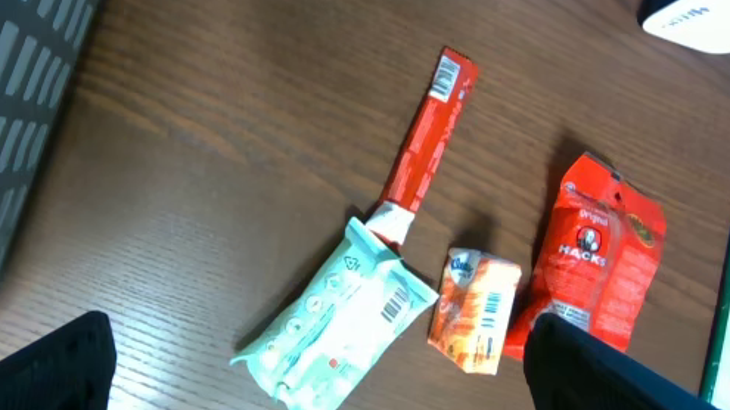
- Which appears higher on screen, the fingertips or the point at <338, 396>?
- the fingertips
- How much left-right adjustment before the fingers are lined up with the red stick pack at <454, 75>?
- right 10.3 cm
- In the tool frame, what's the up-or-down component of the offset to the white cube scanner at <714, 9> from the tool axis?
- up 2.6 cm
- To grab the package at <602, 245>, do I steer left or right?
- right
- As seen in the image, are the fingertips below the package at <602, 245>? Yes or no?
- yes
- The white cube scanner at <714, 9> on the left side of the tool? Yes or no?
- no
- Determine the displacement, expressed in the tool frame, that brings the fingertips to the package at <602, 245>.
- right 20.1 cm, down 12.2 cm, forward 20.6 cm
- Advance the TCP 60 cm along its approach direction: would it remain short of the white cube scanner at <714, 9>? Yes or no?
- no
